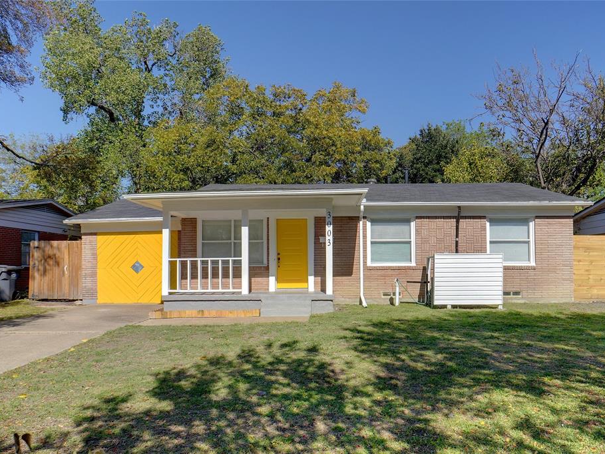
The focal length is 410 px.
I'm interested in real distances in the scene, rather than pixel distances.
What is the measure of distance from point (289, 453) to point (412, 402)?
4.87 feet

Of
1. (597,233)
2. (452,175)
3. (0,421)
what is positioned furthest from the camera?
(452,175)

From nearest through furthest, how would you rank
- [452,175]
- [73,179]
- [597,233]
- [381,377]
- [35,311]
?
[381,377], [35,311], [597,233], [73,179], [452,175]

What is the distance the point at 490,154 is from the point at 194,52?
2086cm

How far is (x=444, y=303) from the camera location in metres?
10.5

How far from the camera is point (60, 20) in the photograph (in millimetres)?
14476

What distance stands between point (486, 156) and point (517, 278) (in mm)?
13901

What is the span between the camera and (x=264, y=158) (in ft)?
73.4

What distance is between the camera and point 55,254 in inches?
514

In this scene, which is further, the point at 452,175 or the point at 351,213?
the point at 452,175

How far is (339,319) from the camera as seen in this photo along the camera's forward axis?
8.69 m

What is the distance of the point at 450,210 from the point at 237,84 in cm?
1644

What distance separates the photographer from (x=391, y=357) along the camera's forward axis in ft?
18.4

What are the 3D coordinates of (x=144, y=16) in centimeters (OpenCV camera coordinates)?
(-1067, -1419, 2759)

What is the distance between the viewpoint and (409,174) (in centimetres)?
3293

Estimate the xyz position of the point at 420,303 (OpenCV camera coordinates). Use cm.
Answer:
(324, 211, 1121)

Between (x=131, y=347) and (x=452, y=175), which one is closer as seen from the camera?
(x=131, y=347)

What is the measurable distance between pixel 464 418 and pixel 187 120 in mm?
23897

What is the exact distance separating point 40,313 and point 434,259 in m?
10.4

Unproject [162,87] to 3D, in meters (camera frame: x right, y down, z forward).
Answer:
(-9.16, -9.10, 26.71)

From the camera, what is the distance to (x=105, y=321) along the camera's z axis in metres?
9.25

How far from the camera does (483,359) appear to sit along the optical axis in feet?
17.9

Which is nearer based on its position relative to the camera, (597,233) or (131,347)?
(131,347)
